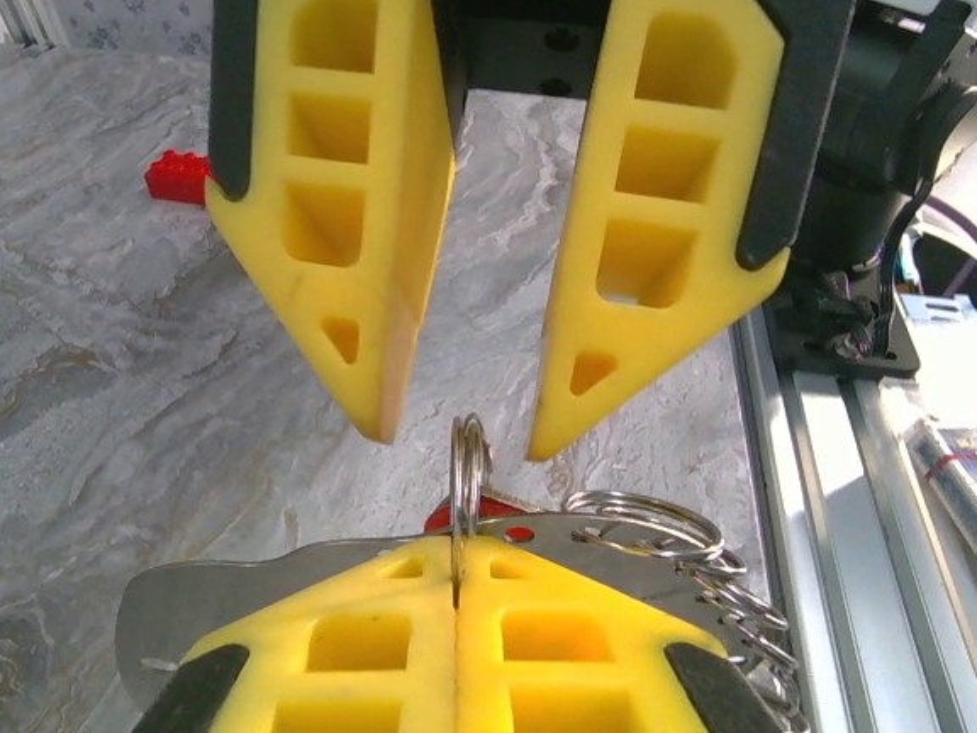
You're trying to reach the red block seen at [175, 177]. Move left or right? left
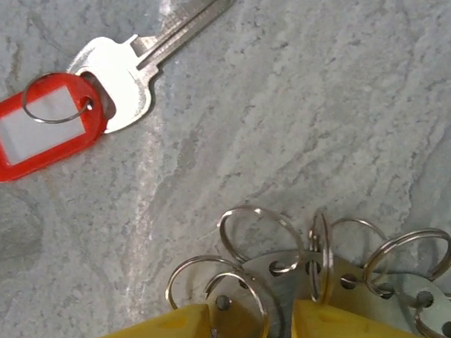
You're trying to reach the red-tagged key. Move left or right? left
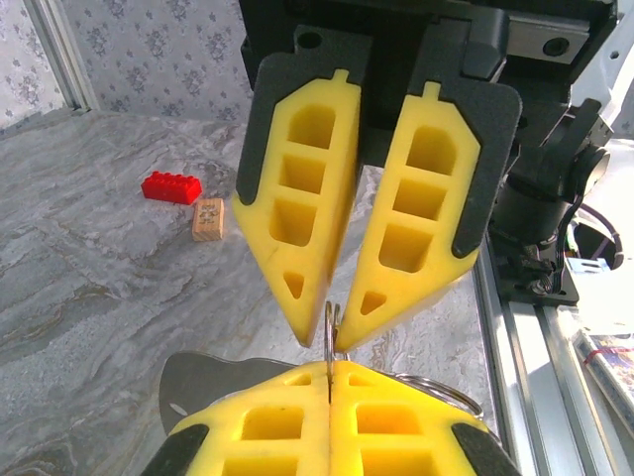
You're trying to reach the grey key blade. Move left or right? left
